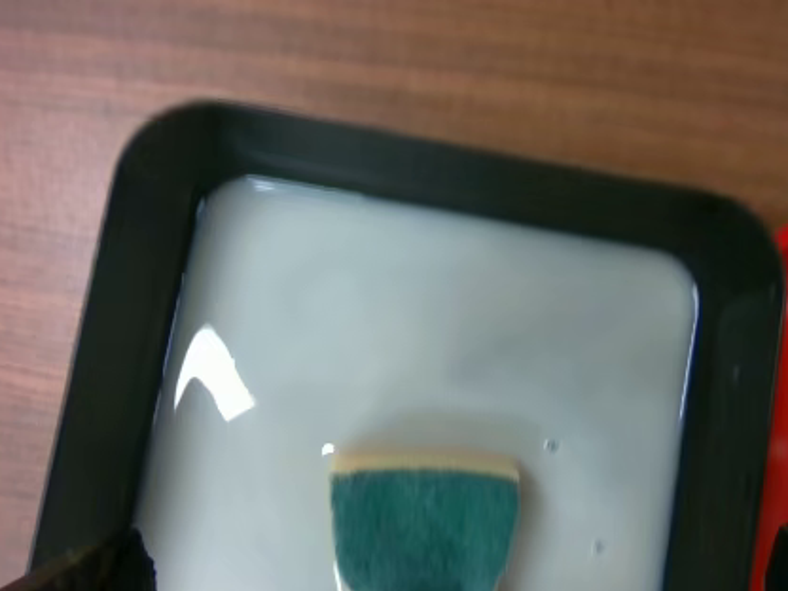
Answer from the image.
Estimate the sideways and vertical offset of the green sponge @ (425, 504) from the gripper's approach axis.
The gripper should go 0.010 m left and 0.045 m down.
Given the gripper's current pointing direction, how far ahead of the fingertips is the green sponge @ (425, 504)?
0.064 m in the pointing direction.
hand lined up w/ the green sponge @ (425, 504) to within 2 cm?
No
